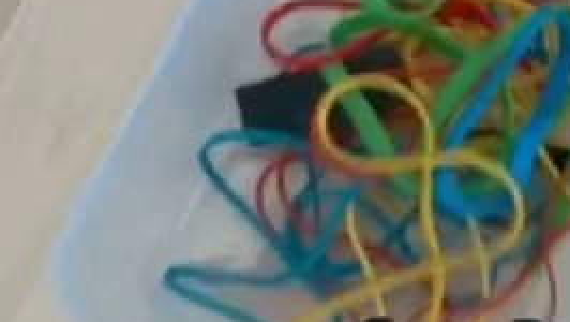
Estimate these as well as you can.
> In this image, is the point at x=97, y=20 over 100 mm away from the camera? Write 1 for yes and 0 for no.
1
> Looking at this photo, what's the depth of the point at x=110, y=269? In mm, please.
About 231 mm.
> What's the range from the camera to the point at x=76, y=265? In mm, please.
231 mm, roughly.
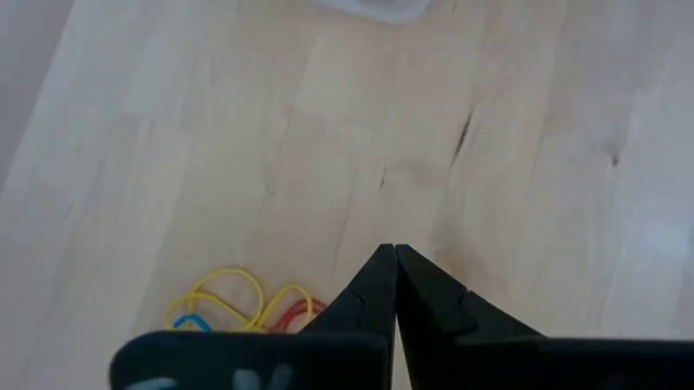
> In this image, is the point at x=453, y=207 over 90 mm away from the camera? Write 1 for yes and 0 for no.
1
> Looking at this photo, what's the depth of the point at x=406, y=207? In mm, please.
About 194 mm.
> What's the range from the camera to the point at x=440, y=313? In mm, please.
64 mm, roughly.
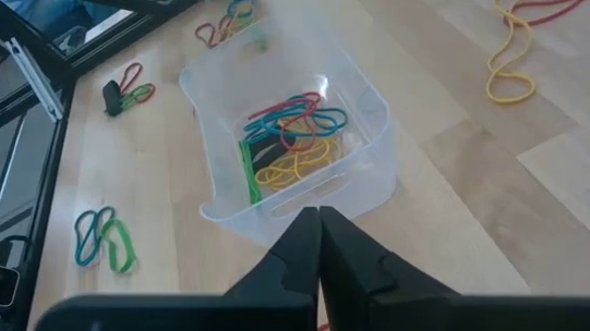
> In this image, is the point at x=249, y=195 over 750 mm away from the camera? Write 1 for yes and 0 for no.
0
> Looking at this photo, what's the depth of the point at x=459, y=80? In mm, please.
About 312 mm.
> What's the range from the camera to the point at x=518, y=176? In mm, please.
246 mm, roughly.
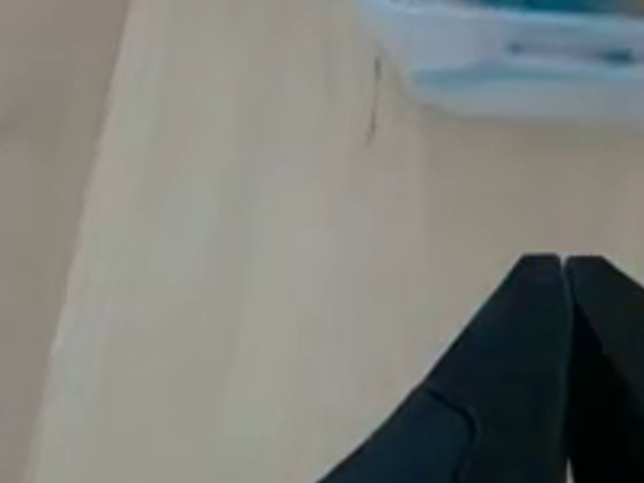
> In this image, is the point at x=414, y=324 over 100 mm away from the camera? Write 1 for yes and 0 for no.
1
> Looking at this photo, what's the depth of the point at x=635, y=452? In mm, please.
About 75 mm.
> What's the range from the camera to the point at x=440, y=14? In mm, please.
203 mm, roughly.
